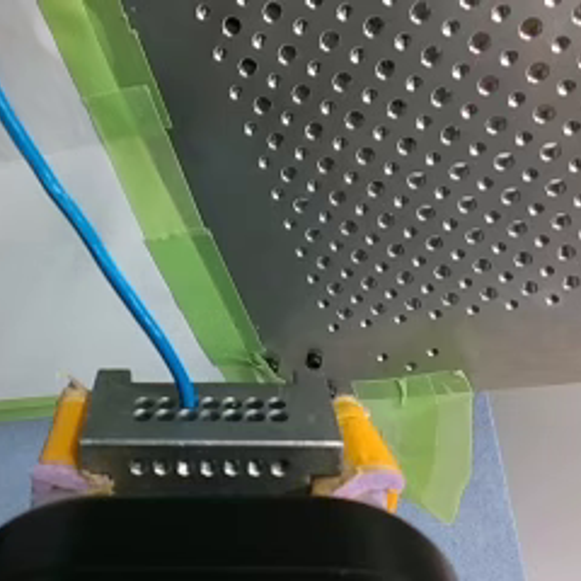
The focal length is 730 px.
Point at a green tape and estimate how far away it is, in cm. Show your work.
Location: (422, 405)
Edges: (411, 375), (427, 510)
Span in the image = sqrt((427 - 411)^2 + (510 - 375)^2) = 136 px
Physical span: about 8.2 cm
Depth = focal length * physical span / span in the image = 730 * 8.2 / 136 = 44.0 cm
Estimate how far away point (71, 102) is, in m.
0.385
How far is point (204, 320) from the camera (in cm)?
47.1
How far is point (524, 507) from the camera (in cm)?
59.1
